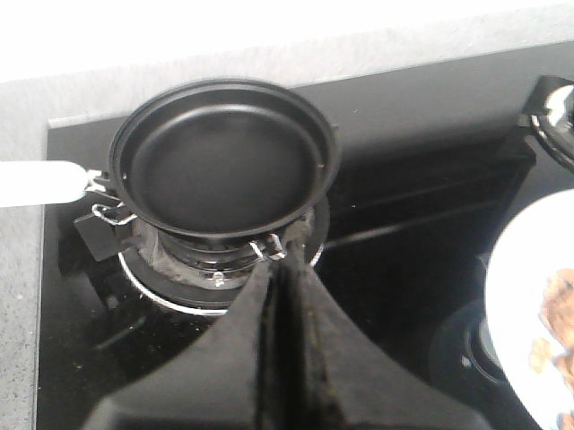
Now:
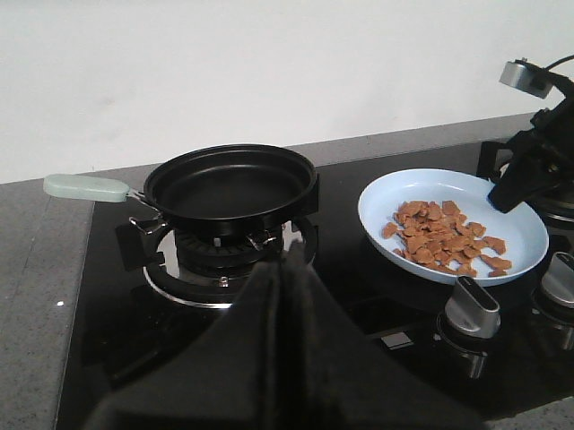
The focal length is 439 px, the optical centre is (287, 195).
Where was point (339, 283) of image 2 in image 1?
[355, 274]
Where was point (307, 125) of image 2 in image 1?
[312, 13]
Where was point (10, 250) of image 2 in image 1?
out of view
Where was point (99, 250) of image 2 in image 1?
[59, 212]
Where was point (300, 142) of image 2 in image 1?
[303, 35]
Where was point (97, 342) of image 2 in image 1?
[70, 362]
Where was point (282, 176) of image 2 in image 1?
[288, 130]
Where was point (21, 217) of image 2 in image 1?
out of view
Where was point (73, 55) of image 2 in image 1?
out of view
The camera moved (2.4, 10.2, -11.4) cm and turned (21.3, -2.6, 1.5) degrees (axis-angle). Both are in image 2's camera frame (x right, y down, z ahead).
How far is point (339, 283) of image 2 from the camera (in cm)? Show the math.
Same point in image 1: (355, 274)
Lens distortion: small
Corrected for the turn = (355, 274) rotated by (-21.3, 2.6, -1.5) degrees = (393, 463)
Disparity in y = 463 - 283 = 180 px
Pixels from centre = 463 - 195 = 268 px
Depth = (focal length · move down - pixels from centre · move ahead) / disparity = (439 · 10.2 - 268 · (-11.4)) / 180 = (4477.8 - (-3055.2)) / 180 = 7533 / 180 = 41.9 cm
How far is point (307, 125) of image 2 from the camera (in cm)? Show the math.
Same point in image 1: (312, 13)
Lens distortion: small
Corrected for the turn = (312, 13) rotated by (-21.3, 2.6, -1.5) degrees = (327, 185)
Disparity in y = 185 - 125 = 60 px
Pixels from centre = 185 - 195 = -10 px
Depth = (focal length · move down - pixels from centre · move ahead) / disparity = (439 · 10.2 - (-10) · (-11.4)) / 60 = (4477.8 - 114) / 60 = 4363.8 / 60 = 72.7 cm
